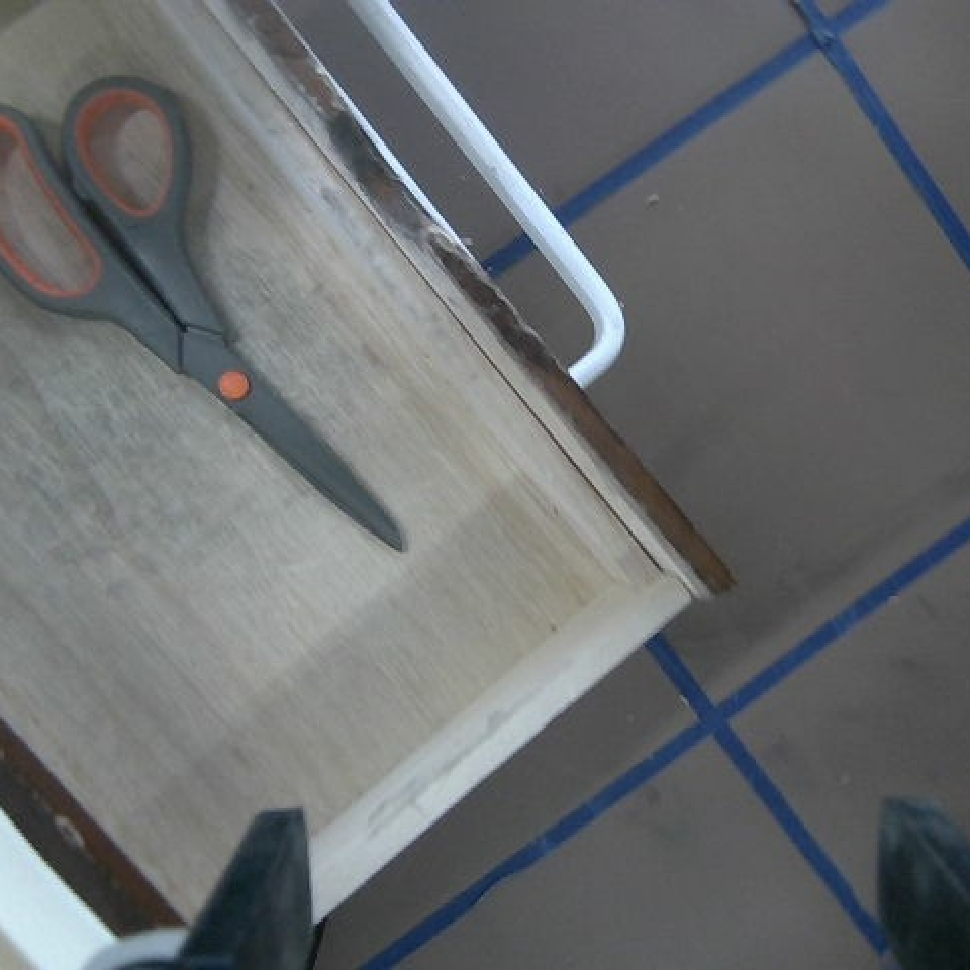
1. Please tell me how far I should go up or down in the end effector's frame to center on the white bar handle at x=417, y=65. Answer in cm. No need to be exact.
Move the gripper 18 cm up.
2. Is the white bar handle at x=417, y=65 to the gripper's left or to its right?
From what I can see, left.
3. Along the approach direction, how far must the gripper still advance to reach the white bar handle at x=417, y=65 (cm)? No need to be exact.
16 cm from the fingertips.
